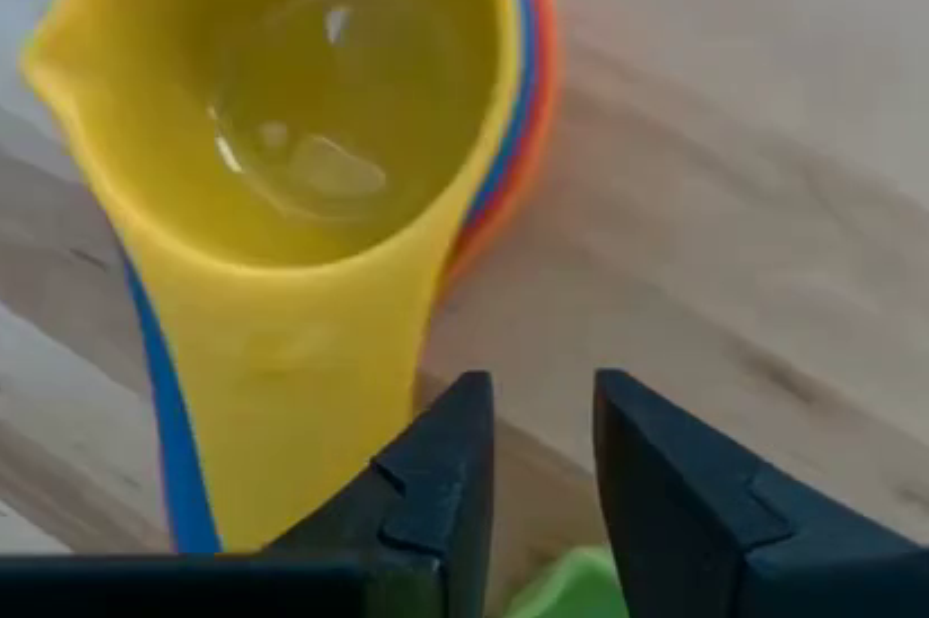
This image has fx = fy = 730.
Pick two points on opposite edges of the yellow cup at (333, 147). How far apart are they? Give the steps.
True size ≈ 6.7 cm
Opposite edges: (119, 238), (520, 69)
Size in pixels = √((520 - 119)² + (238 - 69)²) = 435 px
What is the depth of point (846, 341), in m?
0.16
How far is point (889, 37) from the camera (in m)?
0.16
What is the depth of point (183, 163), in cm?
13.7
